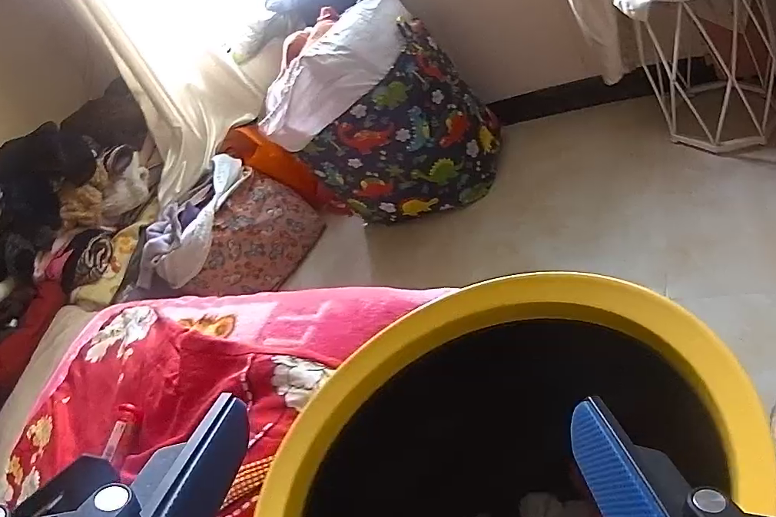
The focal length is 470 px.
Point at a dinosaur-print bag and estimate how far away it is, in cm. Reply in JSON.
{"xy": [415, 147], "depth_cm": 117.2}
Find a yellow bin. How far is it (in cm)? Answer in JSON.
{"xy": [445, 420], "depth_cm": 32.0}
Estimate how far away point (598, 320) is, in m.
0.240
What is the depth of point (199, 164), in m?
1.617
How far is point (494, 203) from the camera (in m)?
1.266
